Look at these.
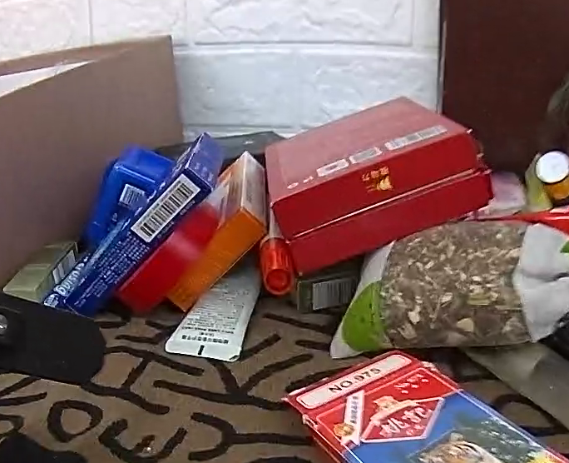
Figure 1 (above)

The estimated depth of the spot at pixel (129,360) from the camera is 301 millimeters.
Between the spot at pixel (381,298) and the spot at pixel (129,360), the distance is 128 millimeters.
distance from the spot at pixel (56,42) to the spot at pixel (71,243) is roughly 298 millimeters
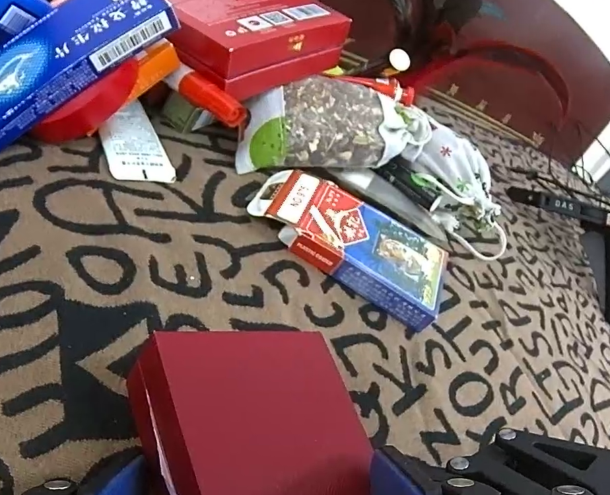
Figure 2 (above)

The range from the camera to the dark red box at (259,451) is 130 millimeters.
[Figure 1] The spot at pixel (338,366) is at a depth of 290 millimeters.
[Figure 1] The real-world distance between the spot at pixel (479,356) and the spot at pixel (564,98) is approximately 219 millimeters.
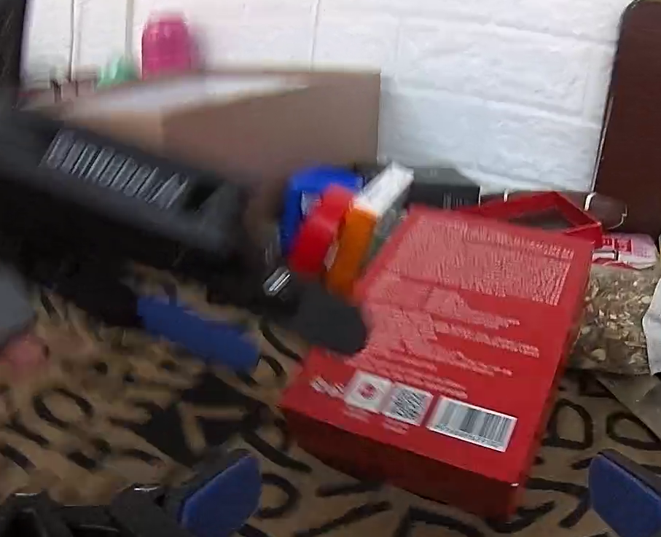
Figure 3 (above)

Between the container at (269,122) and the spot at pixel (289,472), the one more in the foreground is the spot at pixel (289,472).
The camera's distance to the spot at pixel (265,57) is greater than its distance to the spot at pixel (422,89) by 85 millimeters.
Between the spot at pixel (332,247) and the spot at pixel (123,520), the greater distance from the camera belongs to the spot at pixel (332,247).
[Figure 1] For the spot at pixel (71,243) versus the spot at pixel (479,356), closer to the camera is the spot at pixel (479,356).
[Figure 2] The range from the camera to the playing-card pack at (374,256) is 279 millimeters.
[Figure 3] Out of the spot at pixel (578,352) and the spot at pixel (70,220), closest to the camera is the spot at pixel (70,220).
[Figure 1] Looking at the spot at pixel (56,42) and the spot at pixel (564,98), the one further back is the spot at pixel (56,42).
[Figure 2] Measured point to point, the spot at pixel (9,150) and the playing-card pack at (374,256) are 202 millimeters apart.
